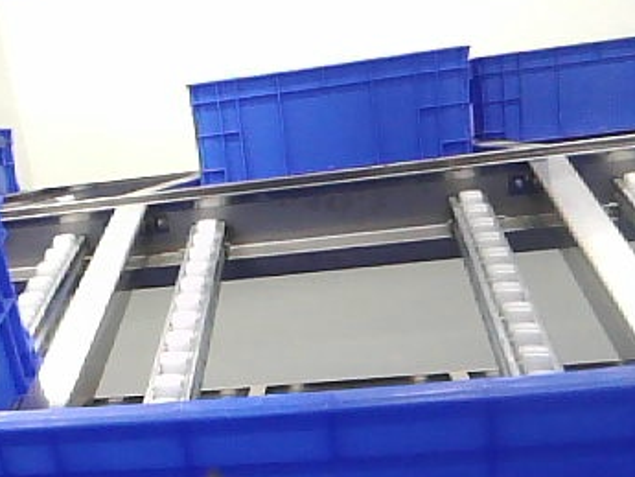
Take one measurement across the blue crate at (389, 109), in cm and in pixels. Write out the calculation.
True size ≈ 41.9 cm
Edges: (198, 137), (466, 99)
Size in the image = √((466 - 198)² + (137 - 99)²) = 271 px
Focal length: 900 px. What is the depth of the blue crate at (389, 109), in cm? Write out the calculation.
Distance = focal length × true size / size in the image = 900 × 41.9 / 271 = 139.2 cm
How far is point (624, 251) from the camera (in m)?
0.813
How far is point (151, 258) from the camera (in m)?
1.103
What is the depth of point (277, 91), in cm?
143.5
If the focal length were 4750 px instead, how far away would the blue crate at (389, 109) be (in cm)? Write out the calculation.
Distance = focal length × true size / size in the image = 4750 × 41.9 / 271 = 734.4 cm
